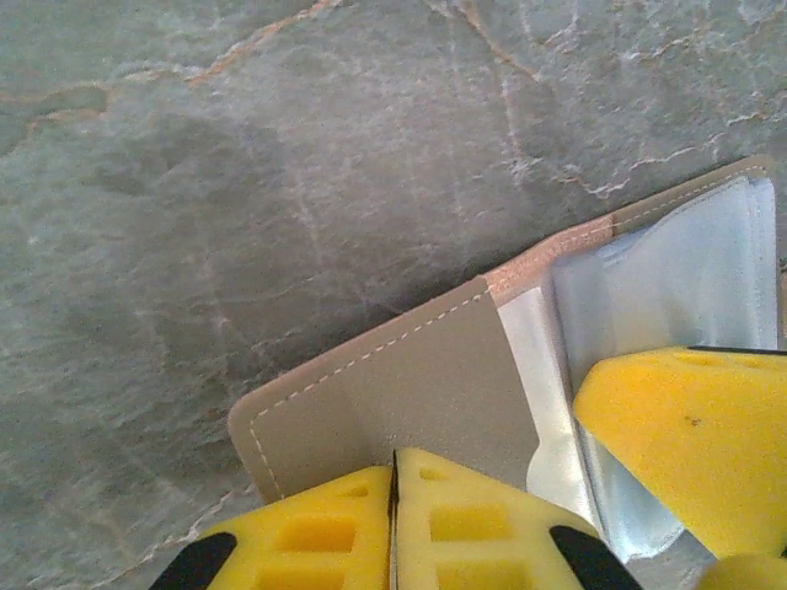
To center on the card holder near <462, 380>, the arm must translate right.
